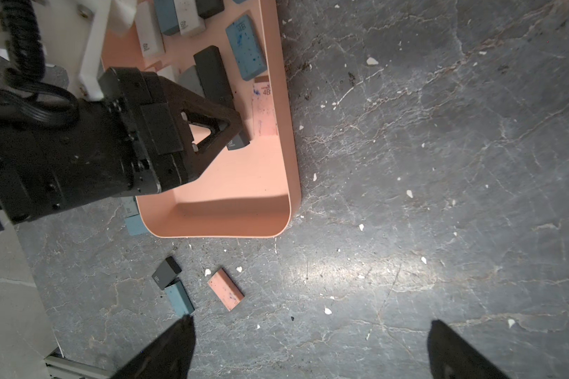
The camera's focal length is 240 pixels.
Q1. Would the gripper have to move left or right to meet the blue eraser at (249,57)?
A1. left

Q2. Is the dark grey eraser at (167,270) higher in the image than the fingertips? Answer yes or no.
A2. yes

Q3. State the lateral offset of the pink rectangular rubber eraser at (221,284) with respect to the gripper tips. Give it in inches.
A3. left: 4.5 inches

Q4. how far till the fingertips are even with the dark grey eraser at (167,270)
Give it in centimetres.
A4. about 17.8 centimetres

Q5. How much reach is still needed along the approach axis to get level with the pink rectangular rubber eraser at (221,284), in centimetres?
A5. about 15.0 centimetres

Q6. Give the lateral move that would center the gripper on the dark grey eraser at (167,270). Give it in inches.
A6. left: 7.8 inches

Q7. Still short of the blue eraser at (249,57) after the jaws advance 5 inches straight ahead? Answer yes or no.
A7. yes

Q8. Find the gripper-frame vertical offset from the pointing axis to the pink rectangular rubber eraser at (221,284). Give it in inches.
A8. down: 5.1 inches

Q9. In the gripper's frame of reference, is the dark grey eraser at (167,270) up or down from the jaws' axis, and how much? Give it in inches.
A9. down: 5.4 inches

